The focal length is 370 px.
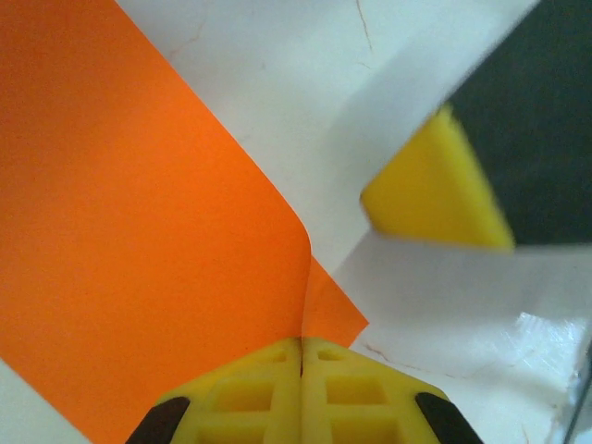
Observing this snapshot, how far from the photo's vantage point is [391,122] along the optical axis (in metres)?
0.18

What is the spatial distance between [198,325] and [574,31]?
13.4 cm

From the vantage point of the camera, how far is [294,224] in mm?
155

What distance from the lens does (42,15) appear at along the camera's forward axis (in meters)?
0.13

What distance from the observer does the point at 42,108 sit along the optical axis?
12.4 centimetres

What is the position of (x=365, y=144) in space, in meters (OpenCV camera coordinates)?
(0.033, -0.037, 0.174)

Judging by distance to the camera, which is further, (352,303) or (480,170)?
(352,303)

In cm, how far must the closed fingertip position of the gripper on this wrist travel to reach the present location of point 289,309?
5.6

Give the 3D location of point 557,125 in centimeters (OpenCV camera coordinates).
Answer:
(5.3, -1.9, 7.3)

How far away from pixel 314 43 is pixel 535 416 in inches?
8.90

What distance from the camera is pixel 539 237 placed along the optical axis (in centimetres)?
7.7

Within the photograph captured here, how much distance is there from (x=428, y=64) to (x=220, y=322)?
0.17 meters

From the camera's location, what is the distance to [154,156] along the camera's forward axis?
0.14 m

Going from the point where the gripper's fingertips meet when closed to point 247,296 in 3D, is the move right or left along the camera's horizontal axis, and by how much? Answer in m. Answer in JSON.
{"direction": "left", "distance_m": 0.021}

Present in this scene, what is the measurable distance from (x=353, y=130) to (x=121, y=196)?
0.10 metres

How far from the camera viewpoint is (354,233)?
166 mm

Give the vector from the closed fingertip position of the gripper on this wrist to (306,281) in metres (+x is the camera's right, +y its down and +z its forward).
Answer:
(0.003, -0.010, 0.060)

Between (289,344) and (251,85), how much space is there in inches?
4.45

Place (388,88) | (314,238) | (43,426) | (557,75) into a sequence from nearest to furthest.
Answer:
(557,75)
(43,426)
(314,238)
(388,88)

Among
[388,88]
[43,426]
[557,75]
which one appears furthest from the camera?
[388,88]

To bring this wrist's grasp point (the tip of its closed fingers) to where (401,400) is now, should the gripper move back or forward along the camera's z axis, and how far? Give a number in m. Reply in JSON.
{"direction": "back", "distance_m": 0.032}

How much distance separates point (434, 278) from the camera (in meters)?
0.18

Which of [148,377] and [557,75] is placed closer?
[557,75]

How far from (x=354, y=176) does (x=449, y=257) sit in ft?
0.22

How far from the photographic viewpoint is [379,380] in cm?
6.9

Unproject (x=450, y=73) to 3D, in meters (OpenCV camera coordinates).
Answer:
(0.086, -0.083, 0.203)

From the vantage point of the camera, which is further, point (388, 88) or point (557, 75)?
point (388, 88)
